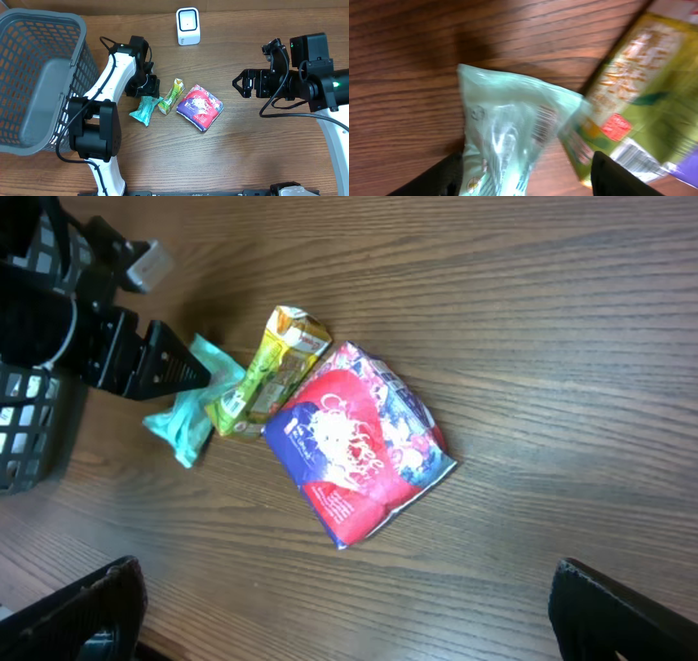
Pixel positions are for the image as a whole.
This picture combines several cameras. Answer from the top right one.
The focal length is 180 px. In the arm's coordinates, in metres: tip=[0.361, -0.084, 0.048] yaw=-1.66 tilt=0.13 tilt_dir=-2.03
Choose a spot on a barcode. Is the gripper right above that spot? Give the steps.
Barcode: at (543, 122)
Going straight down, the gripper lands at: (516, 115)
Error right in the image: about 0.021 m
Error up in the image: about -0.006 m
Image right, in the arm's axes = (cos(yaw), sin(yaw)) = (cos(-1.66), sin(-1.66)) = (-0.089, -0.996)
Image up, in the arm's axes = (-sin(yaw), cos(yaw)) = (0.996, -0.089)
Move = error right * image right + error up * image up = 0.021 * (-0.089, -0.996) + (-0.006) * (0.996, -0.089) = (-0.008, -0.020) m
New position = tip + move = (0.361, -0.084) + (-0.008, -0.020) = (0.353, -0.104) m
Length of the move = sqrt((-0.008)^2 + (-0.020)^2) = 0.022 m
Lined up (within 0.02 m)? 0.022 >= 0.02, so no
